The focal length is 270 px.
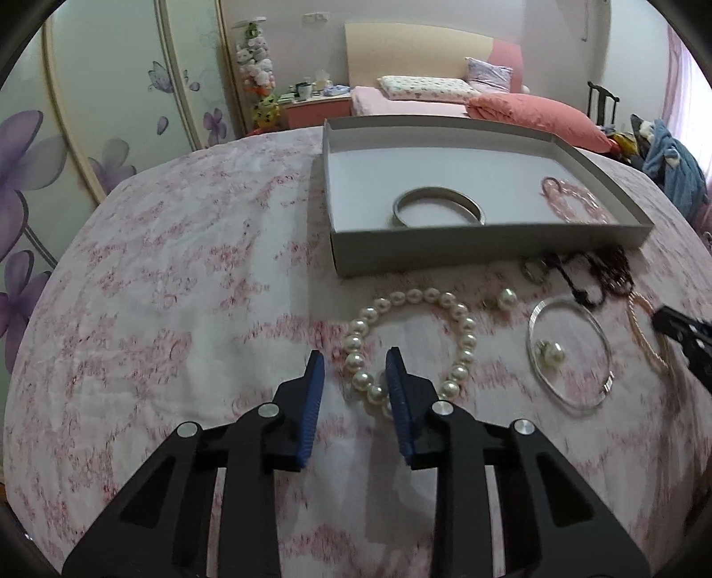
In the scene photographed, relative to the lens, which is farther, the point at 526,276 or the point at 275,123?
the point at 275,123

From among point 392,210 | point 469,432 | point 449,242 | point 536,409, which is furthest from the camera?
point 392,210

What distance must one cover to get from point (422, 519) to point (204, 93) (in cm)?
191.1

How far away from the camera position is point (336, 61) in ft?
5.04

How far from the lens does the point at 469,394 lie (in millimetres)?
116

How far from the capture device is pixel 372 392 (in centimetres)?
11.9

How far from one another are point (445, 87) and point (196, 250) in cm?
194.1

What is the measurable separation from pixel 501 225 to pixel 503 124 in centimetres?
24.9

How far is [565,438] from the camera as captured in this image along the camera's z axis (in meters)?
0.09

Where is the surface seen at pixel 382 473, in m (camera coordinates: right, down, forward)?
(0.012, 0.078, 0.096)

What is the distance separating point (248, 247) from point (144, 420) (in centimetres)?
13.7

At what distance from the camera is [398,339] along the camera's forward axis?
137mm

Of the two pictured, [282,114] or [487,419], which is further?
[282,114]

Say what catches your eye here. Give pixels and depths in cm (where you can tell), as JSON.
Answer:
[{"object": "white pearl bracelet", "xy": [412, 343]}, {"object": "grey tray", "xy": [485, 251], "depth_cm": 15.6}, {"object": "silver bangle", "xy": [438, 207]}, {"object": "pink floral cloth", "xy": [178, 276], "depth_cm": 17.4}]

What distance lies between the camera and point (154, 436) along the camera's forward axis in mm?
103

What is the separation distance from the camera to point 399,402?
3.32 inches

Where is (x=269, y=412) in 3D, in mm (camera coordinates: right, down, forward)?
(-25, 36, 71)

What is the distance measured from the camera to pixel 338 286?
0.16m
